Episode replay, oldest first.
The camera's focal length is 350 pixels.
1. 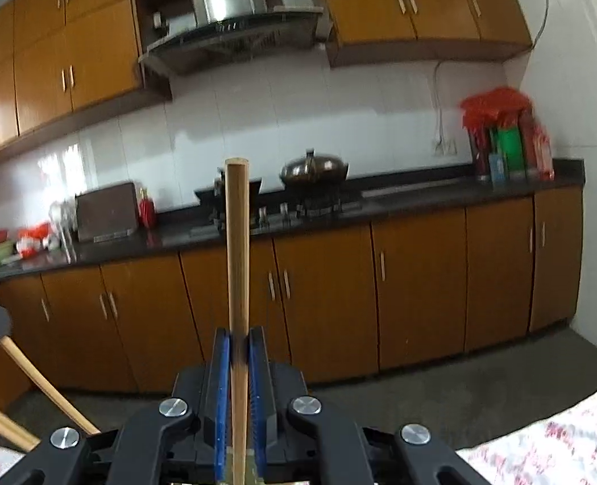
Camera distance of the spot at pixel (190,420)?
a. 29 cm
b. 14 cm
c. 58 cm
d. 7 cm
d
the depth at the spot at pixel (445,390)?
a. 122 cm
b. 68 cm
a
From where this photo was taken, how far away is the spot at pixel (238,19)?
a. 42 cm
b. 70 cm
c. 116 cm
c
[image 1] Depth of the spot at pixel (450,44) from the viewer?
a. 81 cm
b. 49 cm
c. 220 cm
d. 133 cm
d
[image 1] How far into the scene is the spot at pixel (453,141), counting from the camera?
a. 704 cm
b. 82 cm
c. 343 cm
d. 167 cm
d
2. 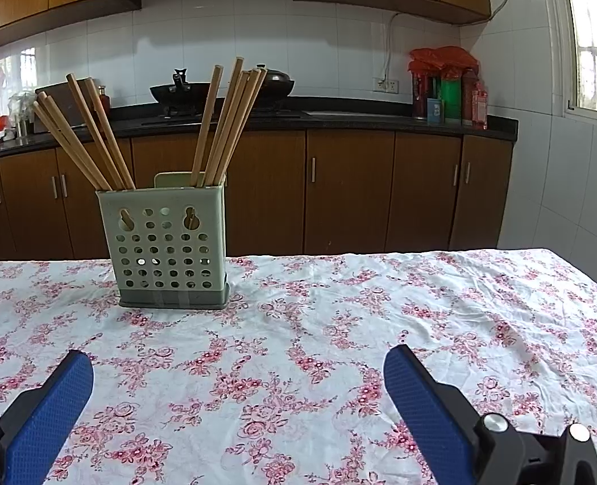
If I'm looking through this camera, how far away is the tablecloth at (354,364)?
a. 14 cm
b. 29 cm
b
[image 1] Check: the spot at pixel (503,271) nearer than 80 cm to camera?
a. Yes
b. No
b
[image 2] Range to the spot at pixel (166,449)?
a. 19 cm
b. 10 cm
a
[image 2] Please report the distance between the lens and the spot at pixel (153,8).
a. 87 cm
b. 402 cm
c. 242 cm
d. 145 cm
d
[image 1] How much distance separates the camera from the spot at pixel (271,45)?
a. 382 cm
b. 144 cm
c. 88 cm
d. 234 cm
b
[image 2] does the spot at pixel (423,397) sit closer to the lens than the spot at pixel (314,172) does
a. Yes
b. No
a
